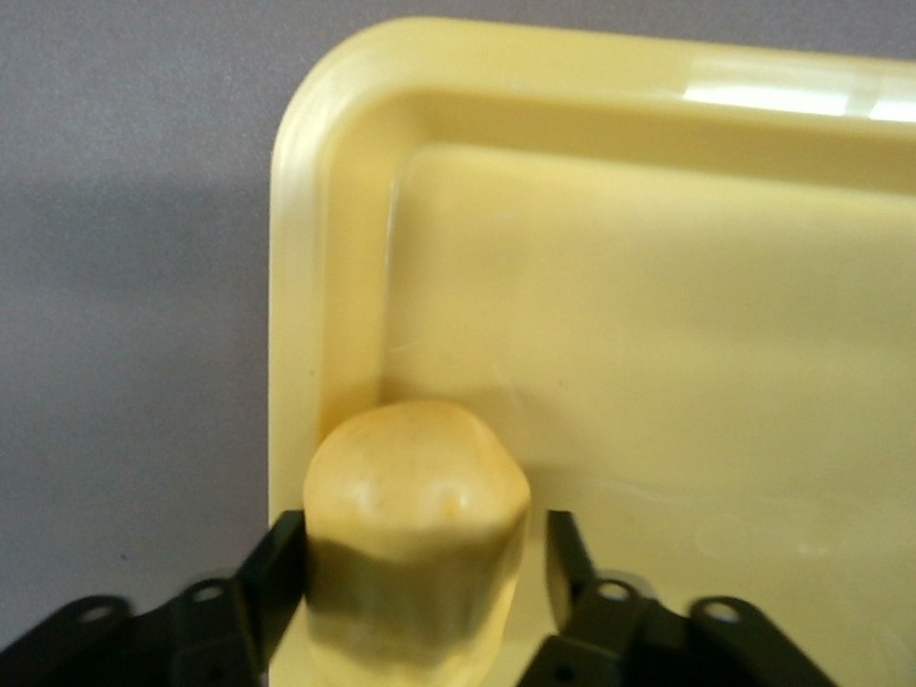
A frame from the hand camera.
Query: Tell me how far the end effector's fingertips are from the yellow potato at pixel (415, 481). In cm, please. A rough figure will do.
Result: ~4 centimeters.
